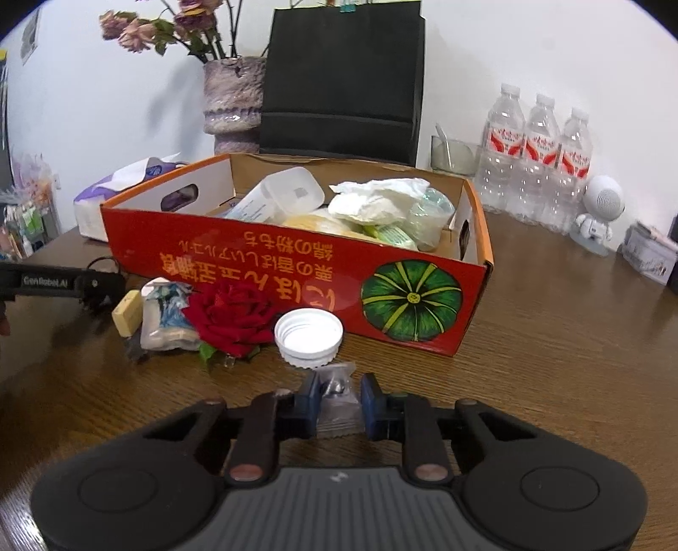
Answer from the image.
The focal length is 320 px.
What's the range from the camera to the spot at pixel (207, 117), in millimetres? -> 477 mm
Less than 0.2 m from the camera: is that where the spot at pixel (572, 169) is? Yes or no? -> no
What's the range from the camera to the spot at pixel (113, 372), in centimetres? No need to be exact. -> 17 cm
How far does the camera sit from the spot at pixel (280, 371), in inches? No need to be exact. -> 7 in
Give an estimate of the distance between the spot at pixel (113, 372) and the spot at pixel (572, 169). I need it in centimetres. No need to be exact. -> 62 cm
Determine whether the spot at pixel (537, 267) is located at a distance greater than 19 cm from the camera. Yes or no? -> yes
